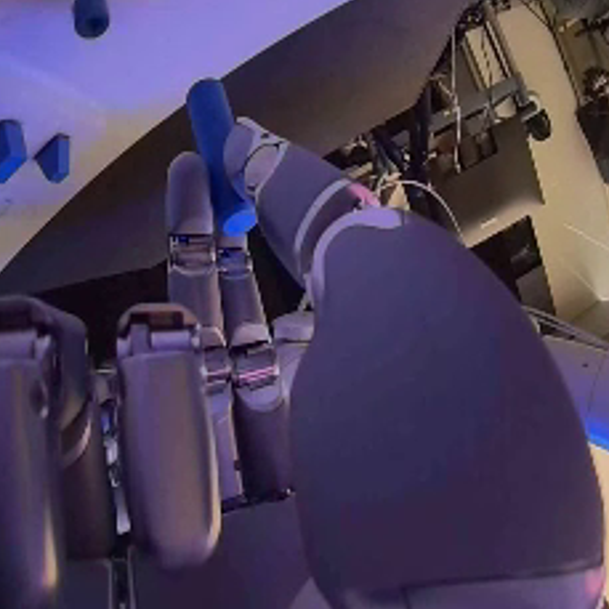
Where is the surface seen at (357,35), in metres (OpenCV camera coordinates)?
(0.046, -0.186, 0.274)

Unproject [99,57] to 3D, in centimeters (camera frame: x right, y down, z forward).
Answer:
(-9.8, -9.4, 13.8)

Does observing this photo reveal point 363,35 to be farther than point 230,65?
Yes

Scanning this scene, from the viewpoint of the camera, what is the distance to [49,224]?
26.8cm

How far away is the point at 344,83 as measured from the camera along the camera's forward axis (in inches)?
14.24

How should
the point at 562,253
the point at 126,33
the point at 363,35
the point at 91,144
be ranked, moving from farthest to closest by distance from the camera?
the point at 562,253, the point at 363,35, the point at 91,144, the point at 126,33

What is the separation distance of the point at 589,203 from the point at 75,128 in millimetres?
3645

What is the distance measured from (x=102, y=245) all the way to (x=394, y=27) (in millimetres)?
391

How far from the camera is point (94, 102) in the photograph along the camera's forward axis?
0.166 meters

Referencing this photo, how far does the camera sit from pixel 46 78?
12.7cm

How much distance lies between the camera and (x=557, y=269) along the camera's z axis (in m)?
2.728

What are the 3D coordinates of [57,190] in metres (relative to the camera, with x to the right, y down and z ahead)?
(-0.185, -0.067, 0.225)

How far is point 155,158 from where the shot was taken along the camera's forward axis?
290mm

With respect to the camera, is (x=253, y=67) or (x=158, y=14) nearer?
(x=158, y=14)

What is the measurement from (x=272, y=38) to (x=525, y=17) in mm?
3362

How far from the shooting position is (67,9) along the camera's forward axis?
103mm

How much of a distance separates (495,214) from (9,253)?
1543 mm

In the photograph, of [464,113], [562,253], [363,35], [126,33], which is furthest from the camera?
[562,253]

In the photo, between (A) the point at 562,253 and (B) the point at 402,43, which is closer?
(B) the point at 402,43

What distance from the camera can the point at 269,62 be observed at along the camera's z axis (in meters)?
0.246

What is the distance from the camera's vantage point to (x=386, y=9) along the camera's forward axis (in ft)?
0.823

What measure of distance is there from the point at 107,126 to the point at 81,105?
0.119 ft

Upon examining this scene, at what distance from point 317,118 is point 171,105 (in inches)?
9.57
